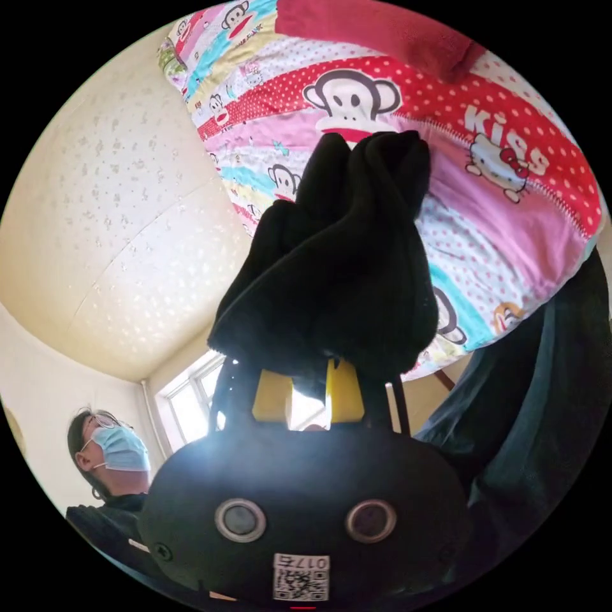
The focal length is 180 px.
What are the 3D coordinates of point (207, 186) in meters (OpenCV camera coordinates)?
(-0.721, -0.935, 1.022)

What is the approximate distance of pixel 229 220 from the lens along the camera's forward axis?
135.1 centimetres

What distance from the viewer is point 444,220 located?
0.197 metres

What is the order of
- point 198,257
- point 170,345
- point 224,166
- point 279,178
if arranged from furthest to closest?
point 170,345 → point 198,257 → point 224,166 → point 279,178

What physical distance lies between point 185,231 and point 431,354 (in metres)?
1.680

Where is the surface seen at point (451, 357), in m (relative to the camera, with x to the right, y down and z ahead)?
(0.349, 0.109, 0.331)

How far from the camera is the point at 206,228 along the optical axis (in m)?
1.263

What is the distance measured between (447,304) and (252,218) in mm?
1196

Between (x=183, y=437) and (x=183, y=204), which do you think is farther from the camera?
(x=183, y=437)

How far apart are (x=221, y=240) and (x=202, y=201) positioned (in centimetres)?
40.1

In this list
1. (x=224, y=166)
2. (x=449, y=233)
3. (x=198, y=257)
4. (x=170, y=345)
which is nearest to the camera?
(x=449, y=233)

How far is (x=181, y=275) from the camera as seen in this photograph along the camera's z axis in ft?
4.582

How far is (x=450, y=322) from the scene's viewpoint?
0.285 metres

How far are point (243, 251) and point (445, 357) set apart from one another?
178.0 cm

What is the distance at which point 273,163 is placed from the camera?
0.462m

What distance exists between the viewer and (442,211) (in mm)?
190

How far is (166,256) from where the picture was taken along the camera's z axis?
1181 mm

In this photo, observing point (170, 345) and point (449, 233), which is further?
point (170, 345)

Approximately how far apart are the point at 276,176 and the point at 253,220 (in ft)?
2.172

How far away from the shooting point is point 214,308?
1915 millimetres

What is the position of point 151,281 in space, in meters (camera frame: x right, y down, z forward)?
(-1.341, -0.269, 1.216)

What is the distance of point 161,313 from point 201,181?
1.310 m
